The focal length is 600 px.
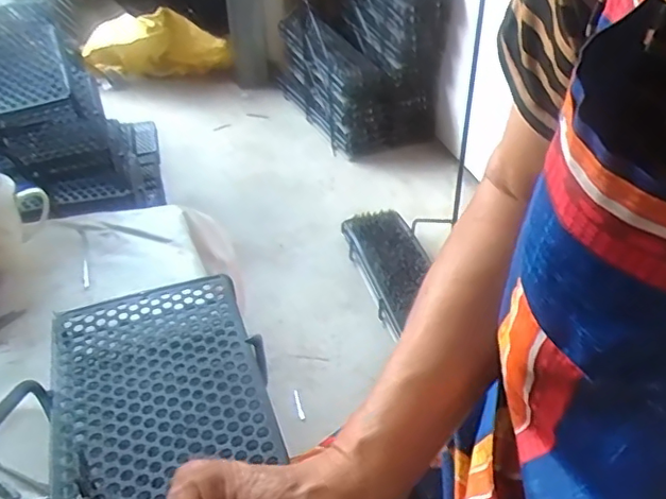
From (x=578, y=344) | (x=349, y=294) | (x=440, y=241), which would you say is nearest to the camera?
(x=578, y=344)

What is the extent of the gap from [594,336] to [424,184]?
1749mm

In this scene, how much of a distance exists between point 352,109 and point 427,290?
5.378ft

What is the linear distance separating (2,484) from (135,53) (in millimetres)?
2358

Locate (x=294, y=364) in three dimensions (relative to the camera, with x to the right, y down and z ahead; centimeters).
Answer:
(-8.1, 24.4, 127.3)

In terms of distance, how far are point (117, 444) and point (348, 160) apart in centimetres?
164.7

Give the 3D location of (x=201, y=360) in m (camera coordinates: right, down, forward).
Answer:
(-0.100, 0.084, 0.455)

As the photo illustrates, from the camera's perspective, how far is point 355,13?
2218 mm

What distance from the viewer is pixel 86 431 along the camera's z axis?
40.6 centimetres

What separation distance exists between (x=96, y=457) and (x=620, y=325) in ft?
1.134

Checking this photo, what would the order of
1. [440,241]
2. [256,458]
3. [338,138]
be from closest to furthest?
[256,458]
[440,241]
[338,138]

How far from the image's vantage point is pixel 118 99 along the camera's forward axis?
267.8 cm

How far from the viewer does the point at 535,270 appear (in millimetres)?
180

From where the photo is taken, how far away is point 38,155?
0.766 meters

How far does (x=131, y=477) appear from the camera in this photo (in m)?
0.381

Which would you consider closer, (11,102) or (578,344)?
(578,344)

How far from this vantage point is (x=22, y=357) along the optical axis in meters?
0.549

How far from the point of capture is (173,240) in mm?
685

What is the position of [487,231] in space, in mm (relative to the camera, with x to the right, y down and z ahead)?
(90, -10, 353)

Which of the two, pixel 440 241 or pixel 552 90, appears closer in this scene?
pixel 552 90

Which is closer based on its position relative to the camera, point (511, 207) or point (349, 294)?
point (511, 207)

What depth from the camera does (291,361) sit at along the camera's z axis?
1.281m

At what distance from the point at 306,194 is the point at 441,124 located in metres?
0.534
